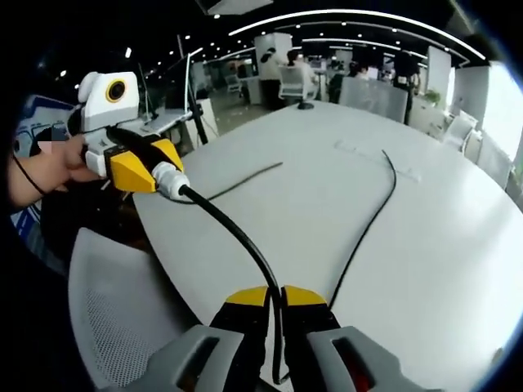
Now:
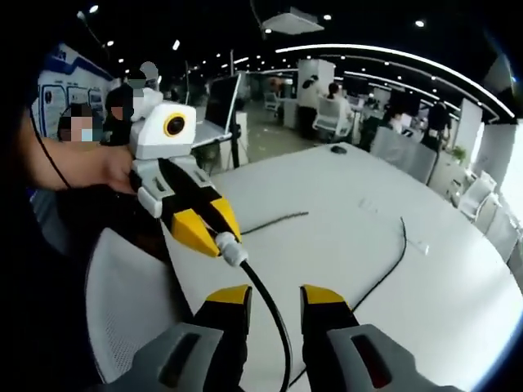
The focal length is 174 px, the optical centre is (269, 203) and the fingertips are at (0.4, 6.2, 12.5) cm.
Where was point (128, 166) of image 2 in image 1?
[81, 145]
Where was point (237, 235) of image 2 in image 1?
[178, 165]
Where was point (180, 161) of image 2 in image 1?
[127, 125]
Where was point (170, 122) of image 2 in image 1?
[111, 88]
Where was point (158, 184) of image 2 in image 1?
[102, 144]
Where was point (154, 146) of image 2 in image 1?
[99, 115]
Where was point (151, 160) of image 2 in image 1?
[98, 129]
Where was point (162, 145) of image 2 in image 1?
[106, 112]
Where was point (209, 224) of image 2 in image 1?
[148, 161]
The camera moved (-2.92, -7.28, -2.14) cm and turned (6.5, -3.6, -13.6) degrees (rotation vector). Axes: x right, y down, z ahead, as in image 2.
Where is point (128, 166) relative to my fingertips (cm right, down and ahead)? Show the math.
Same point in image 1: (81, 145)
Lens distortion: too large to triangulate
Depth: about 15.2 cm
Right of the camera: about -16.7 cm
Down from the camera: about -4.4 cm
From the fingertips = (right, down, depth) - fingertips = (-16.7, -4.4, 15.2) - (0.4, 6.2, 12.5) = (-17.1, -10.6, 2.7) cm
Between the fingers? no
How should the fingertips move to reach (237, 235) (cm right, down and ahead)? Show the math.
Same point in image 1: (178, 165)
Lens distortion: too large to triangulate
Depth: about 15.4 cm
Right of the camera = (x - centre x) * depth / focal length = (237 - 269) * 15.4 / 174 = -2.8 cm
Down from the camera = (y - centre y) * depth / focal length = (235 - 203) * 15.4 / 174 = 2.8 cm
From the fingertips = (right, down, depth) - fingertips = (-2.8, 2.8, 15.4) - (0.4, 6.2, 12.5) = (-3.2, -3.4, 2.9) cm
Between the fingers? no
